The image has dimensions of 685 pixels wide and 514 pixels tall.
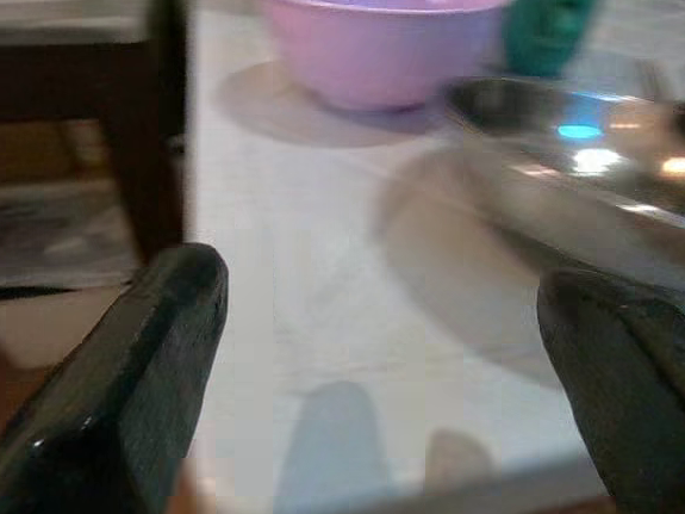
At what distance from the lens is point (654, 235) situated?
133mm

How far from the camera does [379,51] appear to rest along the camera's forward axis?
0.233 meters

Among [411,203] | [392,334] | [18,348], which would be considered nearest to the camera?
[392,334]

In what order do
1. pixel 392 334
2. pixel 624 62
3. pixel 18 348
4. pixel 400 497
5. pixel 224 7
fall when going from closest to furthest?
pixel 400 497, pixel 392 334, pixel 624 62, pixel 224 7, pixel 18 348

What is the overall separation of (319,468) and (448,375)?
0.162 ft

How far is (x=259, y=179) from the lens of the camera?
0.750 ft

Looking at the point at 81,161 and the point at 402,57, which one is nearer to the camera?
the point at 402,57

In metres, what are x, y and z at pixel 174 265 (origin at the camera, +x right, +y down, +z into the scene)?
(-0.029, 0.001, 0.086)

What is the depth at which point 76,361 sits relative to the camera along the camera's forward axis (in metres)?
0.063

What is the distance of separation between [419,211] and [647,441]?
0.155m

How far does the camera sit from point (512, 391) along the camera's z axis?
0.481 feet

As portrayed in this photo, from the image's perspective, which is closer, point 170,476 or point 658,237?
point 170,476

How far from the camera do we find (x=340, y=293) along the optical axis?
0.572ft

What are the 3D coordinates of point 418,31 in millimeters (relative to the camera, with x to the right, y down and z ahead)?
(36, -106, 225)

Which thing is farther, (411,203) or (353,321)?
(411,203)

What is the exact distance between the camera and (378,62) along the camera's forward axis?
239mm

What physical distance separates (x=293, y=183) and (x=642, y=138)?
0.577 feet

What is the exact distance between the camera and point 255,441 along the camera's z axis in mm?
129

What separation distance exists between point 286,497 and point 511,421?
0.066 meters

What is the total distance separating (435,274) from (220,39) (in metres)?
0.297

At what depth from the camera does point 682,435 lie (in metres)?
0.060

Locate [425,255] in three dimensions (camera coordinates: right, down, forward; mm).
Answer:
(33, -1, 193)
